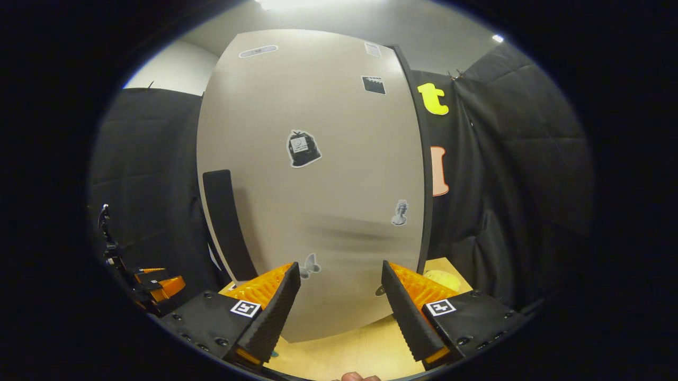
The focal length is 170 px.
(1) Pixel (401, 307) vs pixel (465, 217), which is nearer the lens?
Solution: pixel (401, 307)
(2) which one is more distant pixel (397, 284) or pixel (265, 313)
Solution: pixel (397, 284)
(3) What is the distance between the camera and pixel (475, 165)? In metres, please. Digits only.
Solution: 0.598
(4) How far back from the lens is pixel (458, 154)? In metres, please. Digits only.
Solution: 0.598
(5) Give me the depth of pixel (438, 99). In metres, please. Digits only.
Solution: 0.556
